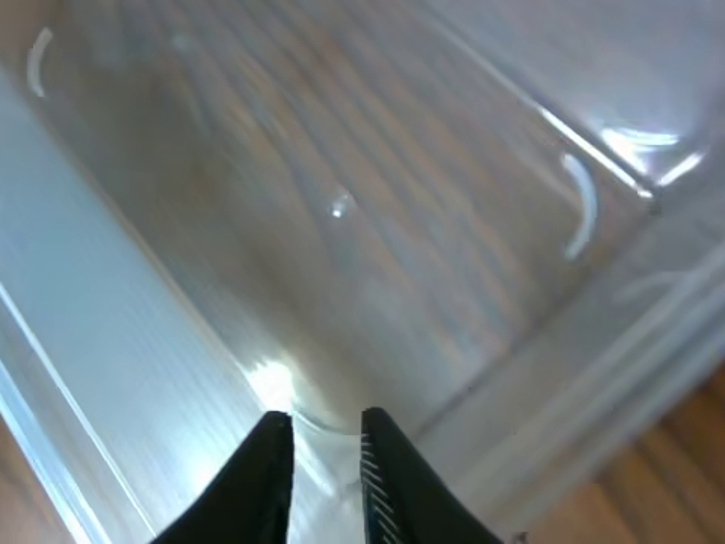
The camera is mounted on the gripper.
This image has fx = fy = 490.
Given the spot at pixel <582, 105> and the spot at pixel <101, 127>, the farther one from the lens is the spot at pixel <101, 127>.
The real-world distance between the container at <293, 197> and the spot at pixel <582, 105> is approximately 0.117 m.
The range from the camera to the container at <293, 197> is 0.210 m.
